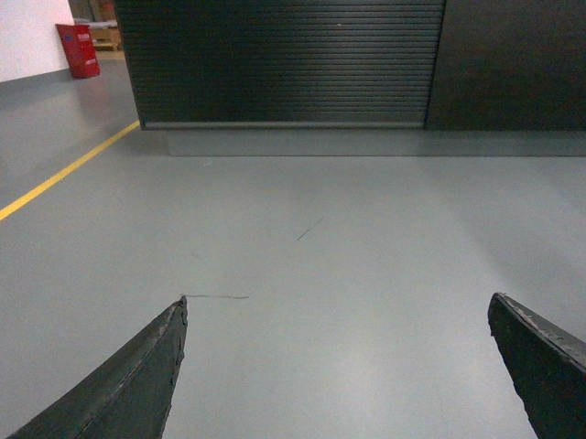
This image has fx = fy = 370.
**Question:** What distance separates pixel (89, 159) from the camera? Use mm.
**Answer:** 1869

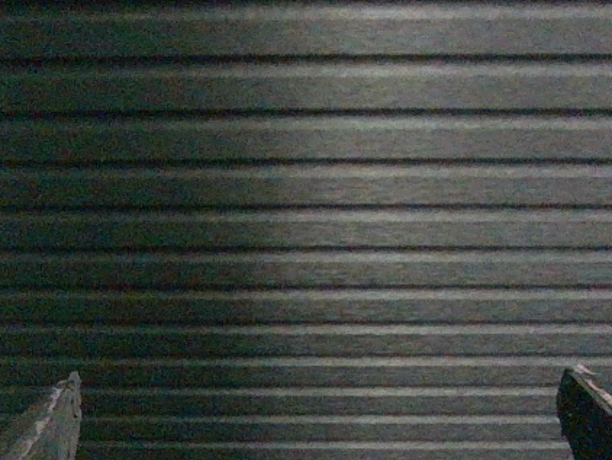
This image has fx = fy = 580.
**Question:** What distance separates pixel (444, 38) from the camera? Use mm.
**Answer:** 246

